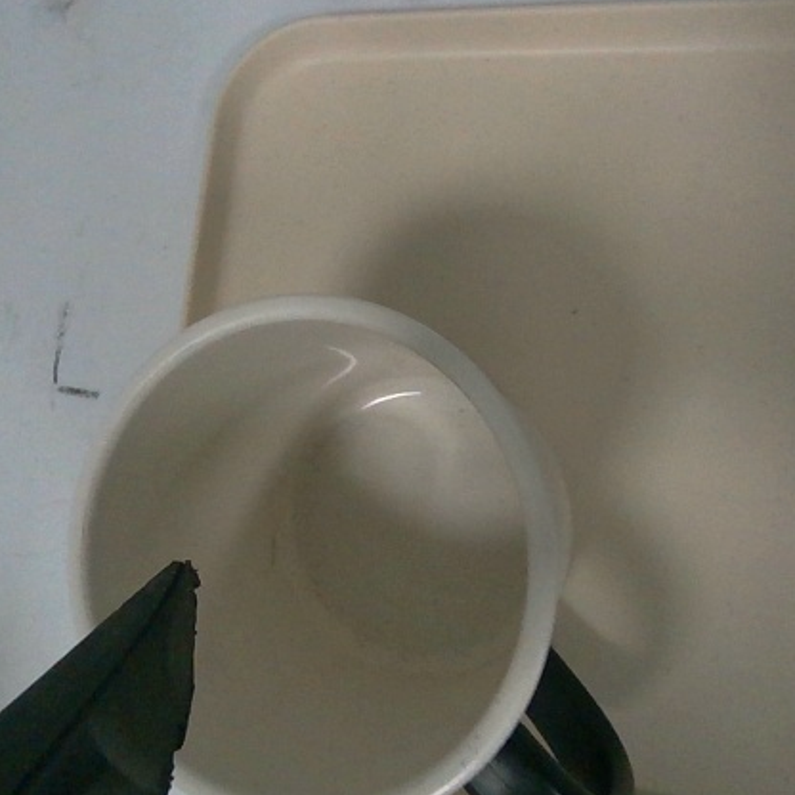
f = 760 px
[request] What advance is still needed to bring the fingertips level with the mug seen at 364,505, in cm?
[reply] 10.0 cm
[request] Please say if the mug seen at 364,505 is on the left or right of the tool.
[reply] Left
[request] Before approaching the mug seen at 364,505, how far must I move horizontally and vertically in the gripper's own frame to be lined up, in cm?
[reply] Left by 2.3 cm; down by 6.9 cm
